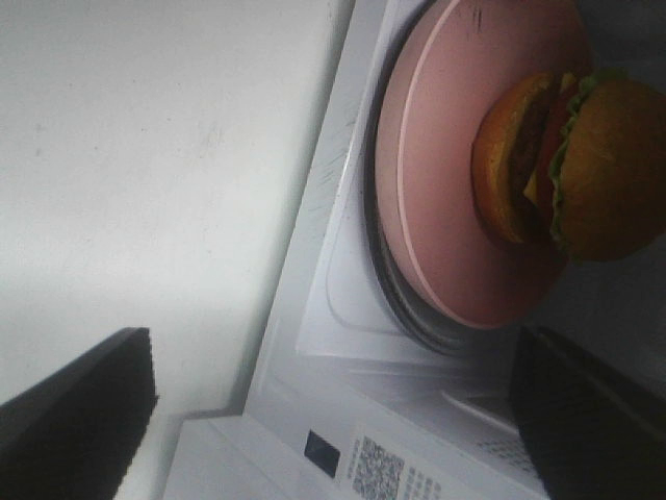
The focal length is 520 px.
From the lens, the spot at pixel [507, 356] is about 38.4 cm away.
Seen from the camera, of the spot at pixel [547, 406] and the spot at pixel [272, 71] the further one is the spot at pixel [272, 71].
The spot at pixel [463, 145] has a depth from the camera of 31.6 cm.
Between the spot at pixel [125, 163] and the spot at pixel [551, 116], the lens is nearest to the spot at pixel [125, 163].
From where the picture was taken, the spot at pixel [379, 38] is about 26.7 cm away.
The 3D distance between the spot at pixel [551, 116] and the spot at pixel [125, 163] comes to 22.9 cm.
